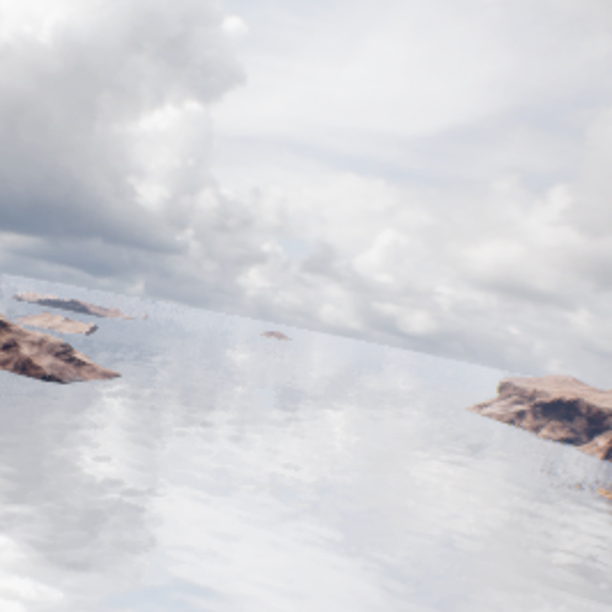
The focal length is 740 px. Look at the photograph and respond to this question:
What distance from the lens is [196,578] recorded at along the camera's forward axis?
2522 inches

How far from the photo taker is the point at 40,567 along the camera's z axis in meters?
58.1

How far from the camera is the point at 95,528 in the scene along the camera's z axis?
230 ft

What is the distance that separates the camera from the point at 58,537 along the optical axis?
215 ft

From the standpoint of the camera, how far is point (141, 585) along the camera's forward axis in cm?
5970

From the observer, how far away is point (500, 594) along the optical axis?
7954 cm

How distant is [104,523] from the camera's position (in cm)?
7184

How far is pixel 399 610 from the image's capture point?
68558 mm

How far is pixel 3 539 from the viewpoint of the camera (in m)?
61.6
